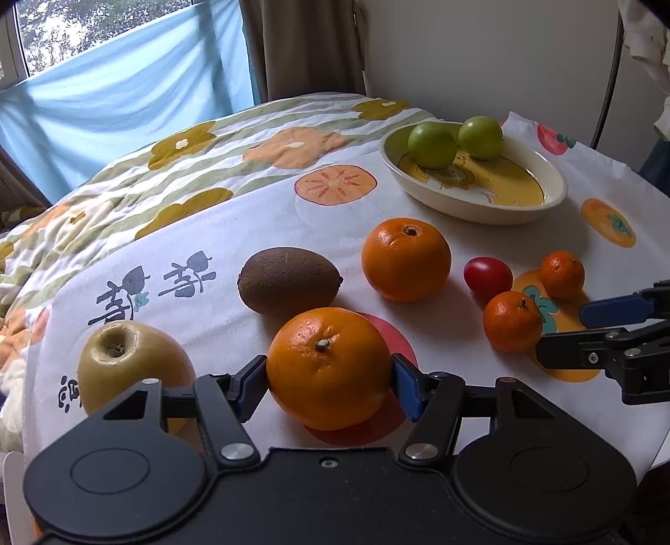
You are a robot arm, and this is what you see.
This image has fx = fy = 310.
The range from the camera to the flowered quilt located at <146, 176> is 85 centimeters.
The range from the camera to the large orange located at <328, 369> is 12 centimeters.
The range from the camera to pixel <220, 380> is 11 centimeters.
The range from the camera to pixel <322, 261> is 20 centimeters.
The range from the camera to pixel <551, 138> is 34 centimeters.
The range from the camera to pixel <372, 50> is 112 centimeters.
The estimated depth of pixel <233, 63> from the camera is 117 centimeters.
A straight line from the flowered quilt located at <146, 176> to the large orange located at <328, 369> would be 103 centimeters long.
